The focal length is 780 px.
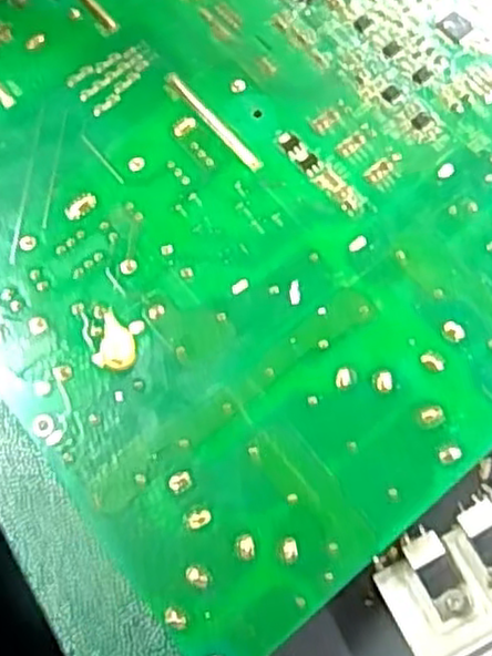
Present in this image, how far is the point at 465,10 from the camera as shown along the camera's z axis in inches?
10.34

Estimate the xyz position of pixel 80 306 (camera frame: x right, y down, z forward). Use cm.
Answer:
(-5.2, -0.7, 24.3)

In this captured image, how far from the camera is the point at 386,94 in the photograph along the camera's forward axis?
0.255 m

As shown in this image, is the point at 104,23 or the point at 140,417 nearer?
the point at 140,417

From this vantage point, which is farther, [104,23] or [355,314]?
[104,23]

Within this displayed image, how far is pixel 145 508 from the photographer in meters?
0.228

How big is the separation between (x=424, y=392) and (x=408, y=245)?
0.149 ft

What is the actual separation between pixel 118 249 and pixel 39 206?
0.032 metres

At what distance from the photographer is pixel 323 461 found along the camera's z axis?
228mm

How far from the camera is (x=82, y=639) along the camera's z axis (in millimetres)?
256

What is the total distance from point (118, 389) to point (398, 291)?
90 mm

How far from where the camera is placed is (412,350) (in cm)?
23.4

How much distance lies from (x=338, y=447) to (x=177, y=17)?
15.9 centimetres

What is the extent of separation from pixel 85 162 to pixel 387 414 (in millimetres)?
127

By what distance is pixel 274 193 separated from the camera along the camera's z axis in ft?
0.815

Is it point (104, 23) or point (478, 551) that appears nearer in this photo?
point (478, 551)

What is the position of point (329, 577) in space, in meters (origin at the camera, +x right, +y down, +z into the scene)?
(0.022, 0.067, 0.220)

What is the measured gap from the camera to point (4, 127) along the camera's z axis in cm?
26.2

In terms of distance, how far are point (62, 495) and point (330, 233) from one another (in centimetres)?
12.7

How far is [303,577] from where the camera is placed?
22.0 centimetres

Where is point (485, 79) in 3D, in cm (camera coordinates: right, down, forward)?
(8.0, -8.3, 25.4)
